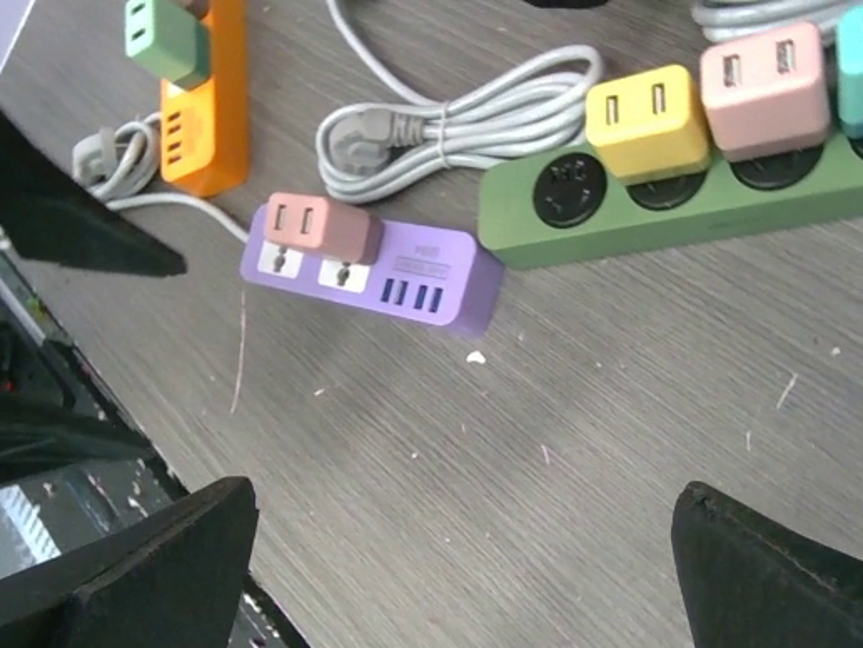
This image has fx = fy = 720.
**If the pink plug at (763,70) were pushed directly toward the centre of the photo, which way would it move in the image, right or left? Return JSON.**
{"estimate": "left"}

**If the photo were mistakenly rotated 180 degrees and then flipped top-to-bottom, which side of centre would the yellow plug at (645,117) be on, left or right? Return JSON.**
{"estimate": "left"}

